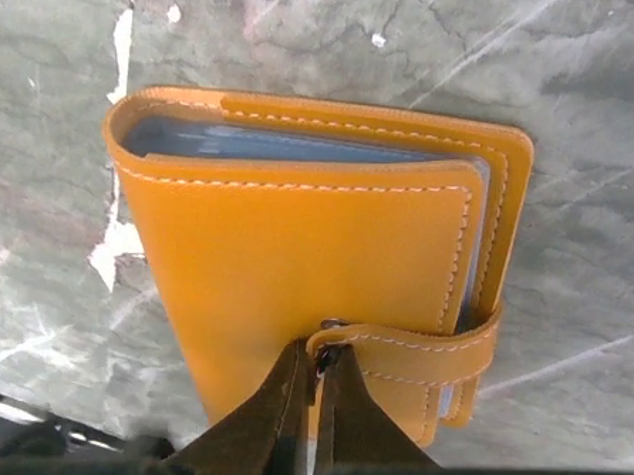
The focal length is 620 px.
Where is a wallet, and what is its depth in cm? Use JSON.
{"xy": [326, 212], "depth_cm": 11.3}
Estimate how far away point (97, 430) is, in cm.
25.2
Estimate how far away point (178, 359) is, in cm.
19.2
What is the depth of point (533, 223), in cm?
12.1
